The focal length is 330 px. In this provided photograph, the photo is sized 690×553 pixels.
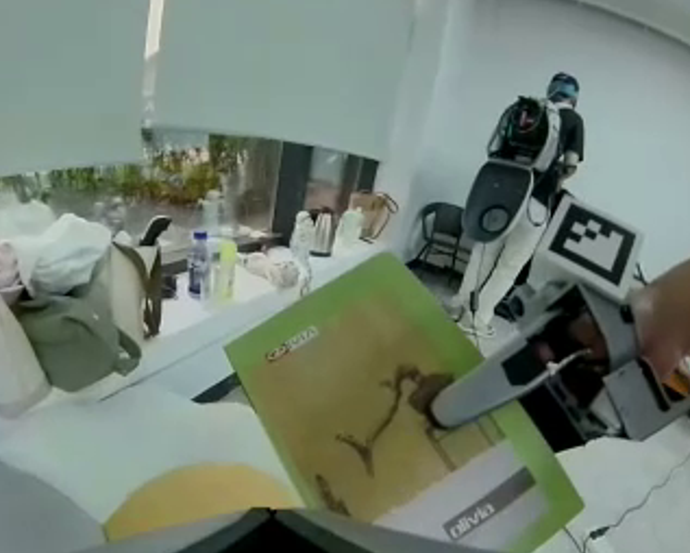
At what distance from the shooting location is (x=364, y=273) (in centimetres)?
26.2

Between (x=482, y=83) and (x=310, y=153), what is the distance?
7.221ft

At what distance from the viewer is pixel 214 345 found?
36.97 inches

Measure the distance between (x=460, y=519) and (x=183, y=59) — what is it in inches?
41.73

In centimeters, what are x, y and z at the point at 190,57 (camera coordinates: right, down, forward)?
(-37.9, -61.3, 77.8)

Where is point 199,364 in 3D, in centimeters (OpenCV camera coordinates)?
(-43.8, 25.9, 89.9)

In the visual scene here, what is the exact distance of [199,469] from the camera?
562 millimetres

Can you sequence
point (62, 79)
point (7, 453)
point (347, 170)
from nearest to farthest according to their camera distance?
point (7, 453), point (62, 79), point (347, 170)

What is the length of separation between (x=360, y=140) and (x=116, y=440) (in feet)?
6.009

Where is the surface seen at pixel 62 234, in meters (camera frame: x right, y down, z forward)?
(-0.514, -0.107, 0.481)

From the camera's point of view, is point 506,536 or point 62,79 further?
point 62,79

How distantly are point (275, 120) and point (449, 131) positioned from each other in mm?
2237

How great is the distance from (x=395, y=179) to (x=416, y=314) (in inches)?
88.31

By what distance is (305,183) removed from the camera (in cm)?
159.2

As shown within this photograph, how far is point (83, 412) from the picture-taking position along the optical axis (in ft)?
1.576

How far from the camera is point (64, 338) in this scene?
465 millimetres

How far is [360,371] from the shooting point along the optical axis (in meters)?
0.219

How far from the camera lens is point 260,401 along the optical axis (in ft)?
0.691

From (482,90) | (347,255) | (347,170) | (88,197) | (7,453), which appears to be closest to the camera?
(7,453)

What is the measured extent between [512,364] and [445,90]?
2.639 metres

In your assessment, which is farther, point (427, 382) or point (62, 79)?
point (62, 79)

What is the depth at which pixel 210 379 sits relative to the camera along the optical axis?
0.976 meters

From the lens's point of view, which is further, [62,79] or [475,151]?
[475,151]
